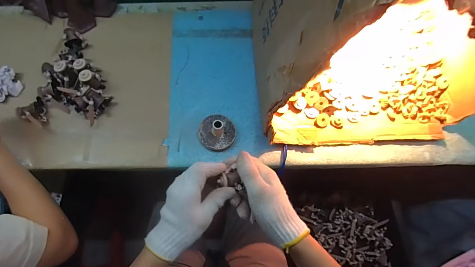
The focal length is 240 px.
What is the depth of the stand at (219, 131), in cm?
50.1
